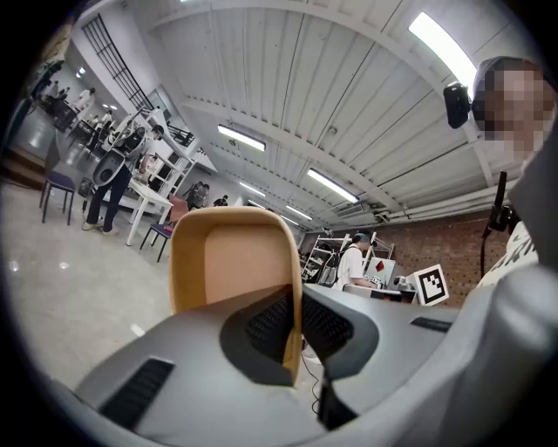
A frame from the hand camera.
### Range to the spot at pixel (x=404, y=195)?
212 centimeters

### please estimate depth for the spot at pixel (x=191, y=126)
265 centimeters

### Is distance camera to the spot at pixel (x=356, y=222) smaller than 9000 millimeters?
Yes

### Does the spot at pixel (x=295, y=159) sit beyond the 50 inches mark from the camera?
Yes

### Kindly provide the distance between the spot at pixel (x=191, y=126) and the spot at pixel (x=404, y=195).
539 centimeters

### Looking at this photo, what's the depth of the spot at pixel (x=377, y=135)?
144 centimeters

